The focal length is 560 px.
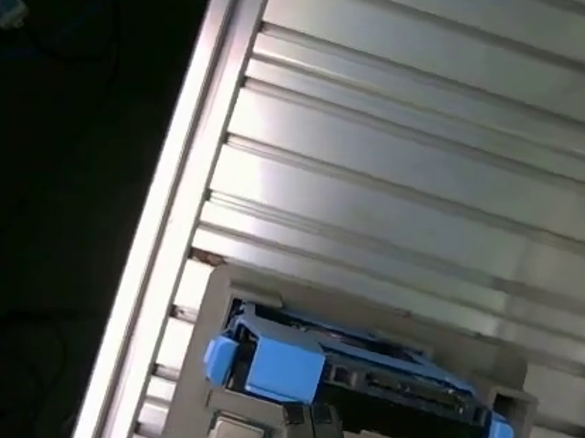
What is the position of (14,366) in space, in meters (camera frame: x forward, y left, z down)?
(1.160, 0.588, 0.314)

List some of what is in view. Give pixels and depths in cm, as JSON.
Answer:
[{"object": "ribbed tabletop", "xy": [461, 78], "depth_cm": 38.2}, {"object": "disk", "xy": [370, 385], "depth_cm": 21.6}, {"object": "grey holder", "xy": [334, 299], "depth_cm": 36.8}]

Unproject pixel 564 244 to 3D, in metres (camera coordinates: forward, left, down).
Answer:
(0.382, -0.184, 0.017)

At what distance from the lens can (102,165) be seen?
3.880 ft

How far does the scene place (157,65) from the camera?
1200 millimetres

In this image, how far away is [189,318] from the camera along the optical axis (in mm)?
367

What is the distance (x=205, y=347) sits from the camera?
0.357 m

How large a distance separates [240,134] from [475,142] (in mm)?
159

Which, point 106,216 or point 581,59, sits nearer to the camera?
point 581,59

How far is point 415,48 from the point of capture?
380mm

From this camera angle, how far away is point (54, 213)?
1171 millimetres

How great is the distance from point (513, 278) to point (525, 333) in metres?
0.038

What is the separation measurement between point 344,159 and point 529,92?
13.6 centimetres

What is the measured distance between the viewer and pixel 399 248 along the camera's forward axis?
0.375 metres

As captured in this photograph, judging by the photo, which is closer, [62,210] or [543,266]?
[543,266]

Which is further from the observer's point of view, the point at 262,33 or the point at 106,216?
the point at 106,216

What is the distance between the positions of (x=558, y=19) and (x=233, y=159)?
0.246m

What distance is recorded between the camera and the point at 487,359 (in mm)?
371
